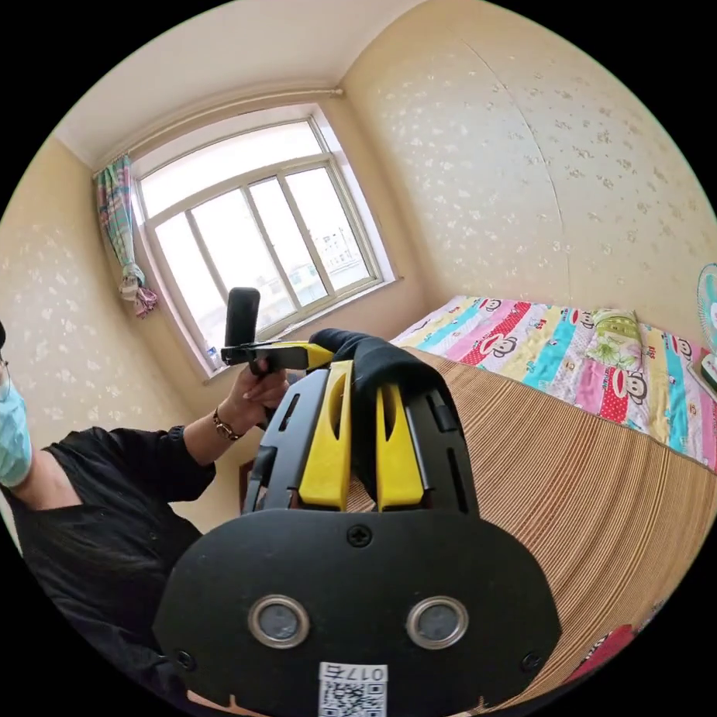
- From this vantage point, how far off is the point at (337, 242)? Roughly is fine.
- 1.8 m
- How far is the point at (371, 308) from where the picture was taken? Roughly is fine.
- 1.8 m
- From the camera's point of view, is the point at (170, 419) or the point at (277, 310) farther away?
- the point at (277, 310)
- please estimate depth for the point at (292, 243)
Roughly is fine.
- 1.6 m
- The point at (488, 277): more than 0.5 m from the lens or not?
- yes
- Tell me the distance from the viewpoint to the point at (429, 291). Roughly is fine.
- 1.9 m
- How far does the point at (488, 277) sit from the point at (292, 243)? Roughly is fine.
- 1.5 m
